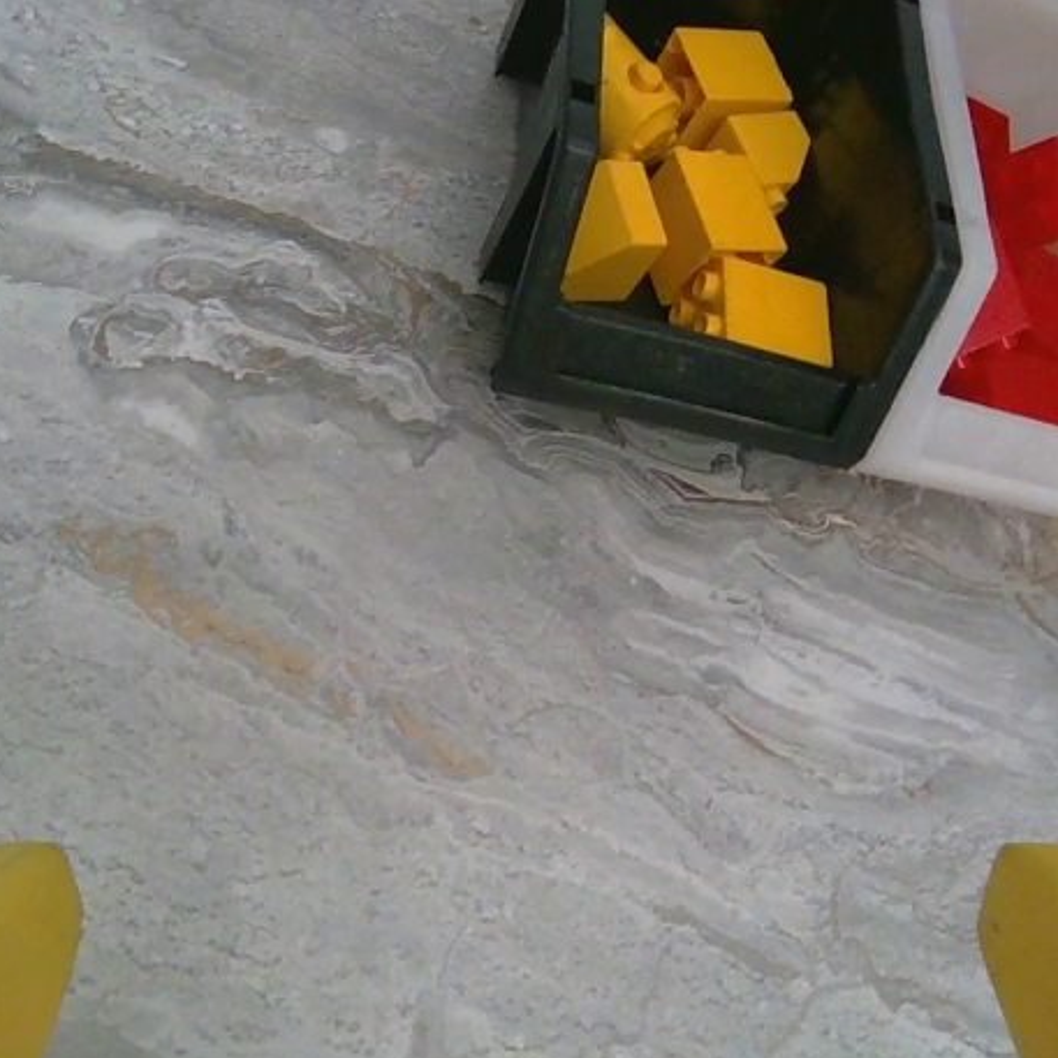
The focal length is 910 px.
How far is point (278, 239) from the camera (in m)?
0.274
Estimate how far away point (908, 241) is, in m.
0.265
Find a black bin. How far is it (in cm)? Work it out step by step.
Location: (867, 218)
Opposite edges: (491, 232), (957, 232)
Size in pixels = 957 - 491 = 466 px
Actual size: about 13.3 cm
Depth = focal length * actual size / size in pixels = 910 * 13.3 / 466 = 26.0 cm
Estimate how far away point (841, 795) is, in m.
0.275
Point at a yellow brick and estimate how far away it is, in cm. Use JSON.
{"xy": [621, 241], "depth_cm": 27.7}
